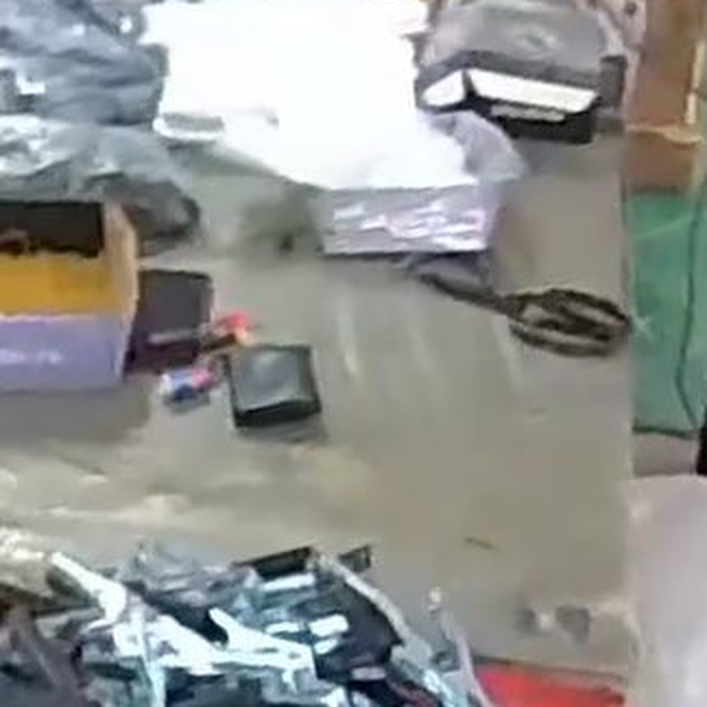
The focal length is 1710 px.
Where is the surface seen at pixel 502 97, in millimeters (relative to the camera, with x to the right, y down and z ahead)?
(182, -310, 2127)

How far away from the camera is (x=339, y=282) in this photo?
1.73 meters

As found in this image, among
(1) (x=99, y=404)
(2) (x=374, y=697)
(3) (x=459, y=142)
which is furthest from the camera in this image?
(3) (x=459, y=142)

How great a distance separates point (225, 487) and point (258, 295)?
1.104 ft

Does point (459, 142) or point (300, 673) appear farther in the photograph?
point (459, 142)

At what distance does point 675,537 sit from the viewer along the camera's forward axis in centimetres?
203.5

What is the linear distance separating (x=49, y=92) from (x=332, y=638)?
110.9 cm

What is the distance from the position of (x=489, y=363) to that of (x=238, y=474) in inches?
12.59

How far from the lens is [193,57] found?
7.008ft

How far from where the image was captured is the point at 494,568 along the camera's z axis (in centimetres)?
135.4

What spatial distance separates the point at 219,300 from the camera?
1715 millimetres

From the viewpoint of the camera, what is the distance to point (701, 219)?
2.93 meters

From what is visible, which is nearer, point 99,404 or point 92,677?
point 92,677

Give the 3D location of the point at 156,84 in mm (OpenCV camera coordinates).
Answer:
(-238, -322, 2098)

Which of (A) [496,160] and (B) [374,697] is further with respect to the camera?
(A) [496,160]

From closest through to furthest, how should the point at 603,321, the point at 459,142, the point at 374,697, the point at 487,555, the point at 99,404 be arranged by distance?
the point at 374,697, the point at 487,555, the point at 99,404, the point at 603,321, the point at 459,142

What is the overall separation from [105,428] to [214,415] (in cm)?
9.6

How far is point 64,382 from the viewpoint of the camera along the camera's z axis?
5.052 feet

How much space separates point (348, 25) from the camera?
228.5 cm

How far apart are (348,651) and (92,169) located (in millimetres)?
860

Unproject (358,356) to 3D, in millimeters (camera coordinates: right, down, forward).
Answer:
(5, 4, 1627)

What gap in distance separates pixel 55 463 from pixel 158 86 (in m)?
0.78

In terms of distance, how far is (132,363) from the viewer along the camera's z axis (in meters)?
1.57
